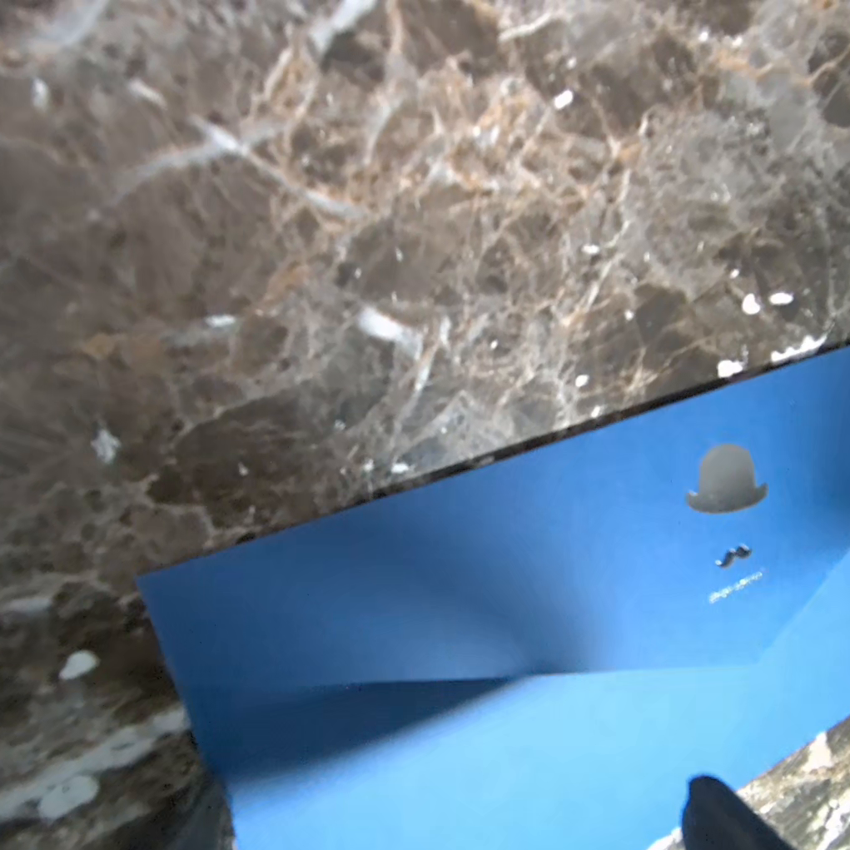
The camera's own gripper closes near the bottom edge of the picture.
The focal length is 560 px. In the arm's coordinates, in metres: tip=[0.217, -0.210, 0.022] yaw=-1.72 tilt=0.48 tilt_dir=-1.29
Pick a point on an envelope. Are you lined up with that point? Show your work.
Envelope: pixel (521, 692)
Spot straight below the gripper: (409, 744)
Error right in the image ≈ 0.025 m
Error up in the image ≈ 0.004 m
Image right, in the arm's axes = (cos(yaw), sin(yaw)) = (cos(-1.72), sin(-1.72)) = (-0.149, -0.989)
Image up, in the arm's axes = (-sin(yaw), cos(yaw)) = (0.989, -0.149)
Move = error right * image right + error up * image up = 0.025 * (-0.149, -0.989) + 0.004 * (0.989, -0.149) = (0.000, -0.025) m
New position = tip + move = (0.217, -0.210) + (0.000, -0.025) = (0.217, -0.235) m
Length of the move = sqrt(0.000^2 + (-0.025)^2) = 0.025 m
Lined up (within 0.02 m)? 0.025 >= 0.02, so no
